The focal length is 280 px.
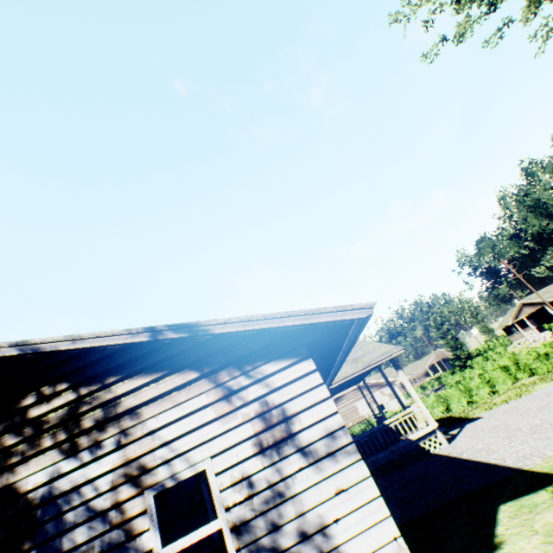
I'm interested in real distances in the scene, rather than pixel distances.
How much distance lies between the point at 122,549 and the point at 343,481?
10.5 ft

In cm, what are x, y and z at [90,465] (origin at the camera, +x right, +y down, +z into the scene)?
(-292, 296, 434)

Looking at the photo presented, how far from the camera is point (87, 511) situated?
4.05 metres

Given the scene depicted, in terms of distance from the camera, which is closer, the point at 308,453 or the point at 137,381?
the point at 308,453

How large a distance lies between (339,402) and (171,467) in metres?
26.8

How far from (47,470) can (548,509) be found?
28.6 ft

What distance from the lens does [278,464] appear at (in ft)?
13.5

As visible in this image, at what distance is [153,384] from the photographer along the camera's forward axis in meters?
4.86

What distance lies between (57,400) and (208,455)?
2.93 m

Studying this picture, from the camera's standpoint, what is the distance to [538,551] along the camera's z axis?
4328 millimetres

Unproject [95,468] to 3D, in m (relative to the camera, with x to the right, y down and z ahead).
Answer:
(-2.82, 3.00, 4.31)

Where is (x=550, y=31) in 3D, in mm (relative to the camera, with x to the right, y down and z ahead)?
(10410, -9295, 10492)

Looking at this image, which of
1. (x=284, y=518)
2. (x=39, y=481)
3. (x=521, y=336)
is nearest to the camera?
(x=284, y=518)

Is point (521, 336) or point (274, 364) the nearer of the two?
point (274, 364)

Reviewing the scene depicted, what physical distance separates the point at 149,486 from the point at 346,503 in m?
2.88

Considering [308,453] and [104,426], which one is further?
[104,426]

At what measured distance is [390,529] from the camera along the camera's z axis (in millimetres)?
3676

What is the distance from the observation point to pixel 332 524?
3.75 metres

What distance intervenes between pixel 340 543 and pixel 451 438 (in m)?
13.0

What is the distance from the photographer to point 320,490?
3.94 m

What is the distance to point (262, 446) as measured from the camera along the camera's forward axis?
4.26 m

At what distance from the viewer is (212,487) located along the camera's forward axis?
4.05 meters

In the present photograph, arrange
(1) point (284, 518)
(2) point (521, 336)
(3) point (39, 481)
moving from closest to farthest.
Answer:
(1) point (284, 518) < (3) point (39, 481) < (2) point (521, 336)
